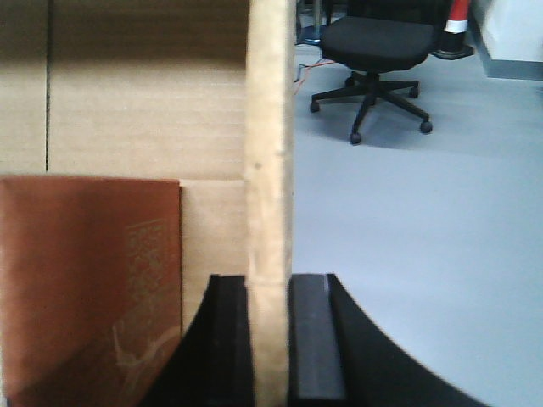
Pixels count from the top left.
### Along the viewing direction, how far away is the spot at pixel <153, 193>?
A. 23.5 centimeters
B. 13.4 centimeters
A. 23.5 centimeters

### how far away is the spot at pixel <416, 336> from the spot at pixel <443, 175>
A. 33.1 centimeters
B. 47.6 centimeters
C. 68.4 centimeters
C. 68.4 centimeters

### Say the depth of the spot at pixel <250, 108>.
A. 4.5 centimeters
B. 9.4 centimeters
B. 9.4 centimeters

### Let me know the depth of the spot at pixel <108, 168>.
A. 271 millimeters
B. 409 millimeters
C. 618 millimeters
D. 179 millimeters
A. 271 millimeters

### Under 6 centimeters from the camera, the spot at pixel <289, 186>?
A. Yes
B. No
B. No

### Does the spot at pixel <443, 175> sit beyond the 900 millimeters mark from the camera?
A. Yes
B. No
A. Yes

